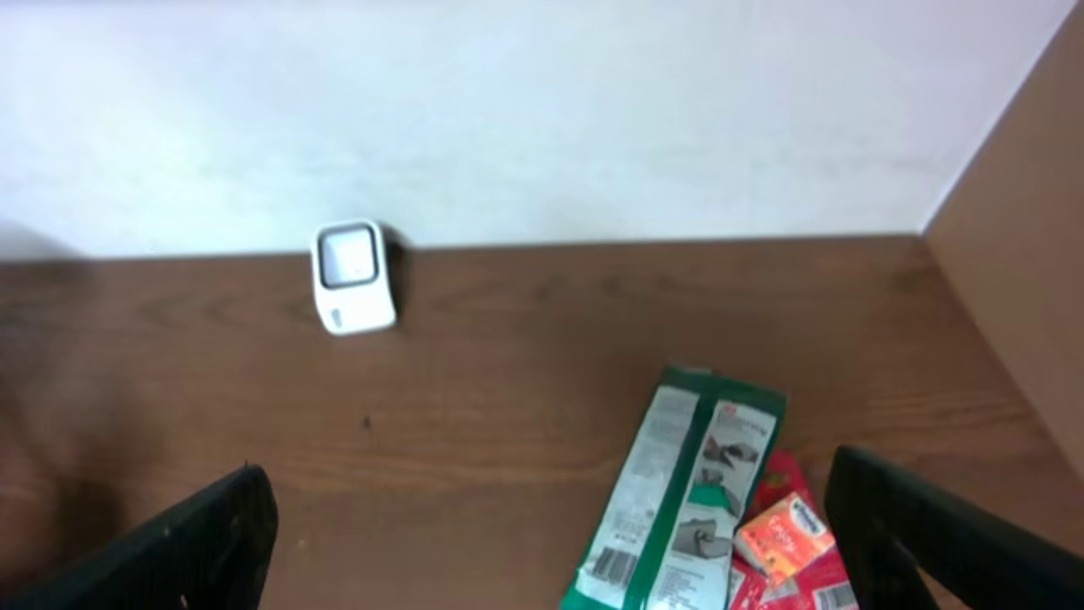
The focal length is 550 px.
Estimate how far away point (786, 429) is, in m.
0.61
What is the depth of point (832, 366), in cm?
65.8
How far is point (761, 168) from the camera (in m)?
0.70
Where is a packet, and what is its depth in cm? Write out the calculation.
Position in the image: (656, 558)
Opposite edges: (616, 484), (738, 521)
Apparent size = sqrt((738 - 616)^2 + (521 - 484)^2) = 127 px
True size ≈ 11.9 cm
Distance from the camera = focal length * true size / apparent size = 550 * 11.9 / 127 = 51.5 cm
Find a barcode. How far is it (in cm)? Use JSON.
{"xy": [615, 566], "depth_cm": 49.2}
